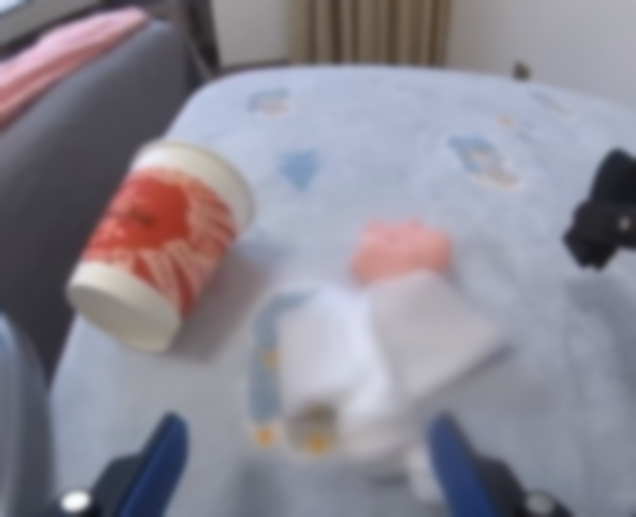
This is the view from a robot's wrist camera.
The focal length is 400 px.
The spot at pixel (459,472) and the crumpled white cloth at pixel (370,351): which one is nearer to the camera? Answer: the spot at pixel (459,472)
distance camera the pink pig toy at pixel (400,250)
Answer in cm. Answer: about 18.2cm
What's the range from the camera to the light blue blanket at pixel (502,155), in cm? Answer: about 30.8cm
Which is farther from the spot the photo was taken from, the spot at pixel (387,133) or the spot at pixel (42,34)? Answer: the spot at pixel (42,34)
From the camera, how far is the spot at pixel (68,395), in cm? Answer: about 15.6cm
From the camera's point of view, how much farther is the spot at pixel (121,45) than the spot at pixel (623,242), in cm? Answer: about 56.7cm
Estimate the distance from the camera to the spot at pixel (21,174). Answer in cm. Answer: about 39.4cm
